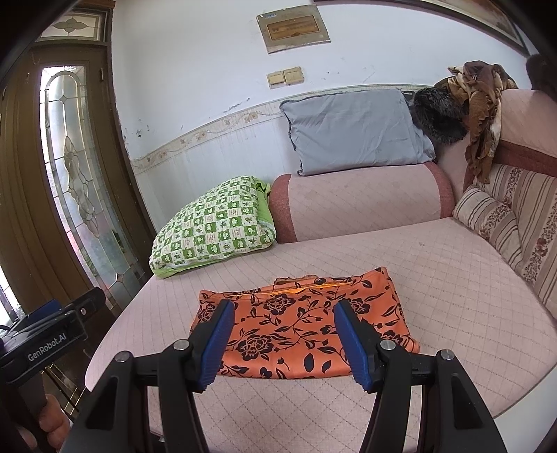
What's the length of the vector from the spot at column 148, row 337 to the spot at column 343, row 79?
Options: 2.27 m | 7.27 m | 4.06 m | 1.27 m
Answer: 1.27 m
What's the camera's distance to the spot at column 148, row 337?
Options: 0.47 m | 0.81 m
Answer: 0.47 m
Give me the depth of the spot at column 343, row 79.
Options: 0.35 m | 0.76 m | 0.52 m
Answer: 0.76 m
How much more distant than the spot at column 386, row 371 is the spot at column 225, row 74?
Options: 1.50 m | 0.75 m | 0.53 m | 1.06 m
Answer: 0.75 m
